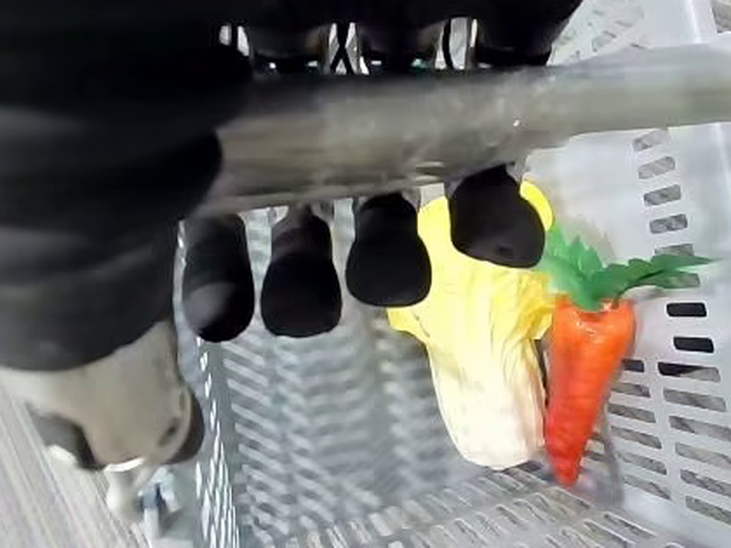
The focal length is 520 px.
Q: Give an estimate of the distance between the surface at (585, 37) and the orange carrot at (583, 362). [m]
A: 0.173 metres.
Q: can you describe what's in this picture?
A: a robot hand with black fingertips is at a greyish bar over a light grey plastic basket with a carrot and a yellow and white leafy vegetable in it.
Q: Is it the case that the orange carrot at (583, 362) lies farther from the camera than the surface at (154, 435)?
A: Yep.
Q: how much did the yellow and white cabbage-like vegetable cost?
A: can't tell from the photo
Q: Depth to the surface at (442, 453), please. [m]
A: 0.364 metres.
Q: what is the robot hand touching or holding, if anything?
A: looks like a greyish bar or handle
